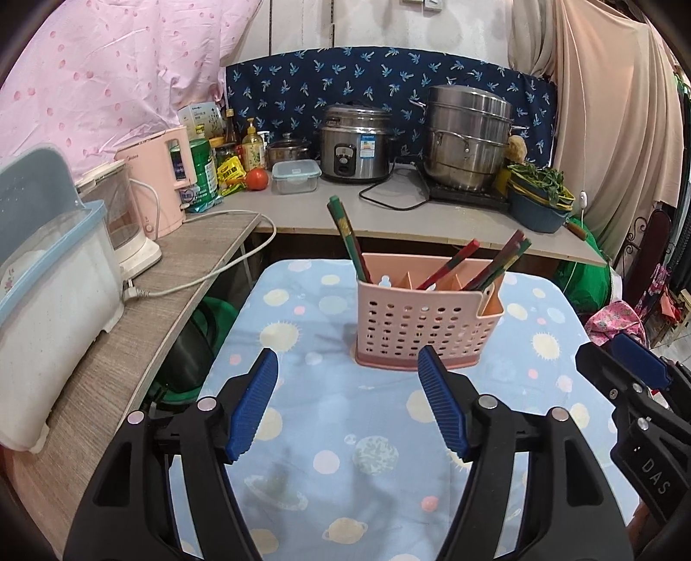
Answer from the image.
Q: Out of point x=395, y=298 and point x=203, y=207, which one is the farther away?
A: point x=203, y=207
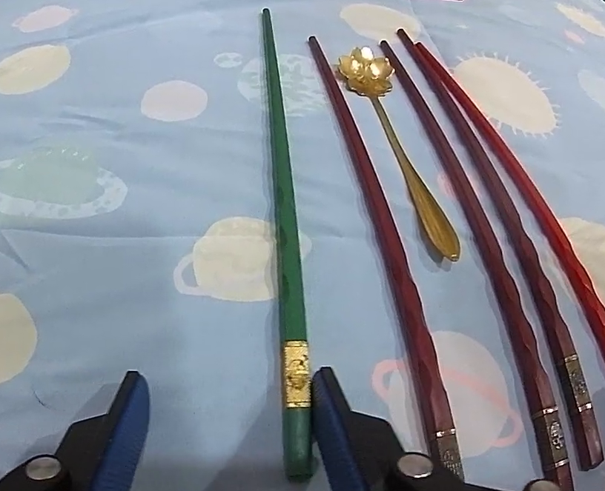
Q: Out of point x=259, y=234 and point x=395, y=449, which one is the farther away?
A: point x=259, y=234
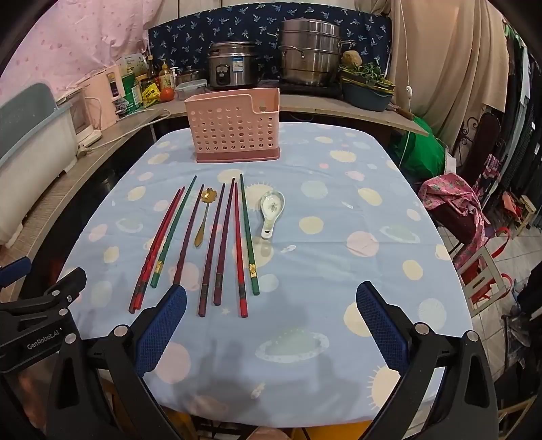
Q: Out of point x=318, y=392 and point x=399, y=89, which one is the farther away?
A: point x=399, y=89
